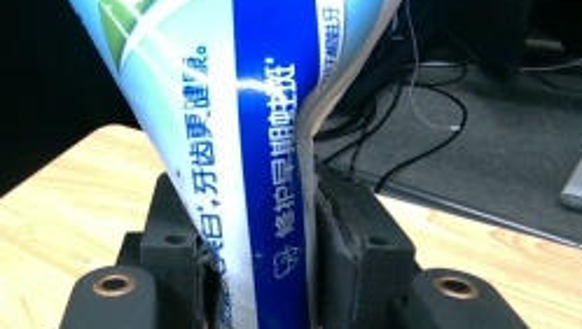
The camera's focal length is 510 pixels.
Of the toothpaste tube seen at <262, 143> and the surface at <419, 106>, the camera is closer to the toothpaste tube seen at <262, 143>.
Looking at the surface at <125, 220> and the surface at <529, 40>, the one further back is the surface at <529, 40>.
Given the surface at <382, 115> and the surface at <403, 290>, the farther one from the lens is the surface at <382, 115>.
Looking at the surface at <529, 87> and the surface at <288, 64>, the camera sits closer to the surface at <288, 64>.
